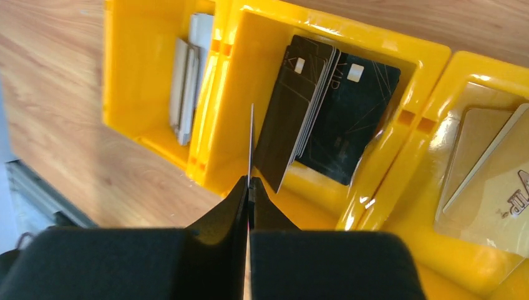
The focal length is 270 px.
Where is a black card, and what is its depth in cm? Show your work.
Pixel: (357, 100)
Edge pixels: (324, 174), (372, 61)
Span in the image = √((372 - 324)² + (174 - 61)²) = 123 px
Real span ≈ 9.1 cm
Depth = focal length × real span / span in the image = 270 × 9.1 / 123 = 20.0 cm
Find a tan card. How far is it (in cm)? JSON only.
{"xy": [487, 203], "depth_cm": 17.8}
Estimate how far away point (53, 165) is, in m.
0.517
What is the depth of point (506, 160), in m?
0.167
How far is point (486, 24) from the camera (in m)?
0.164
